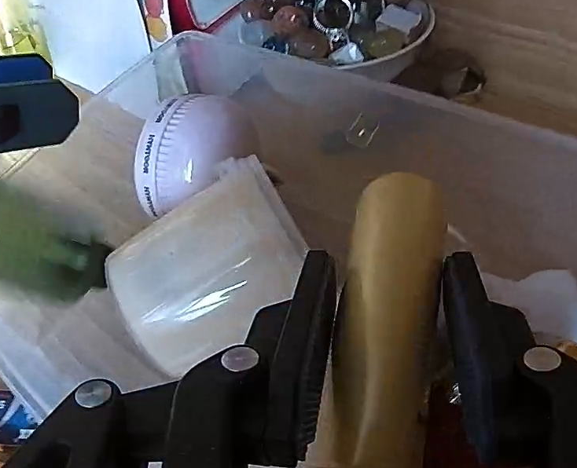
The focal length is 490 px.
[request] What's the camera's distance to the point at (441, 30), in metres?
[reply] 0.268 m.
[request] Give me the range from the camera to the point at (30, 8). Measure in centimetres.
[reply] 31.2 cm.
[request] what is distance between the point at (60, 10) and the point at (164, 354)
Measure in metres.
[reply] 0.263 m.
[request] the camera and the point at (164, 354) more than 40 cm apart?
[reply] No.
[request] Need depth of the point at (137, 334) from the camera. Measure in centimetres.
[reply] 15.6 cm.
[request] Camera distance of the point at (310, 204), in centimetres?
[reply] 23.8 cm.
